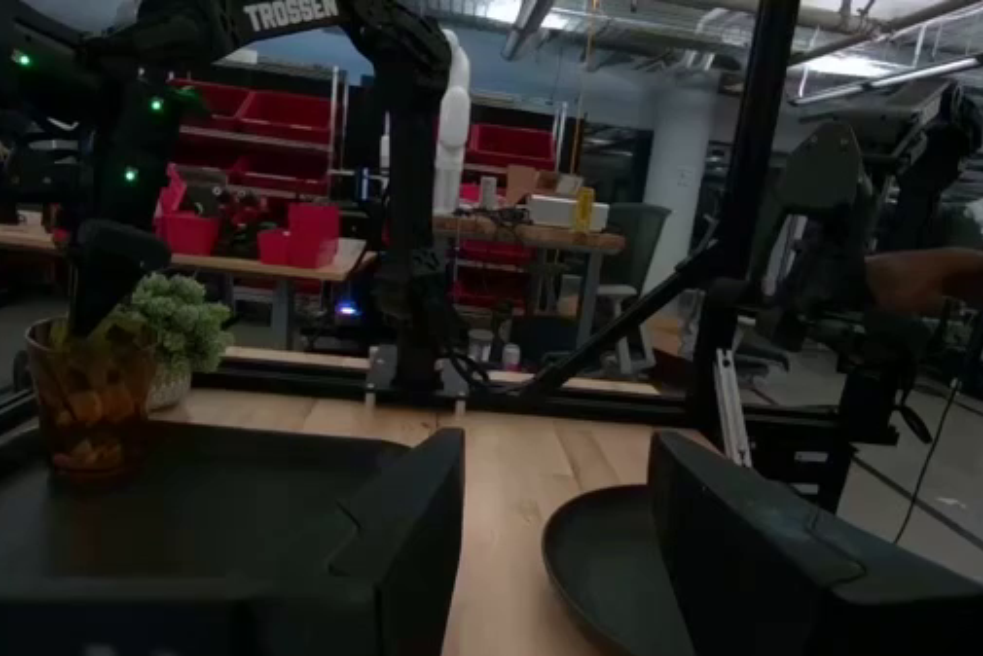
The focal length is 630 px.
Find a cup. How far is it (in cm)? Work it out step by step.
Position in the image: (92, 370)
Endpoints: (91, 335), (91, 481)
Size in the image = 481 - 335 = 146 px
True size ≈ 12.0 cm
Distance from the camera = focal length · true size / size in the image = 630 · 12.0 / 146 = 51.8 cm
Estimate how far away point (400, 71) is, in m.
0.641
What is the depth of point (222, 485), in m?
0.530
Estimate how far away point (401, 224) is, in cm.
70.8
